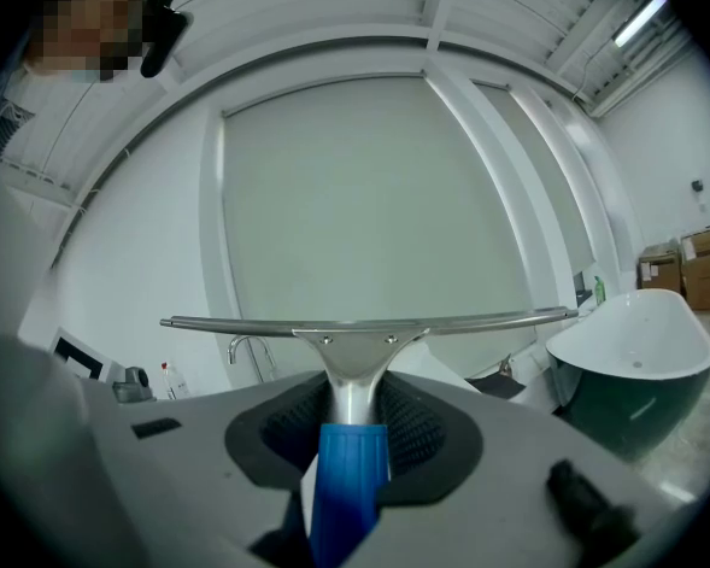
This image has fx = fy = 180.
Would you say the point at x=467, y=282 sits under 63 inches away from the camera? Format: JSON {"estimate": true}
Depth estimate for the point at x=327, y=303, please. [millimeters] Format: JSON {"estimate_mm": 846}
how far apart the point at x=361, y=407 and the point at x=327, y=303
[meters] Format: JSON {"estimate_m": 0.776}
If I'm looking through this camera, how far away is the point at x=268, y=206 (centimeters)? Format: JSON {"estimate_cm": 87.1}
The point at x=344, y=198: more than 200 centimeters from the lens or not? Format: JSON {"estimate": false}
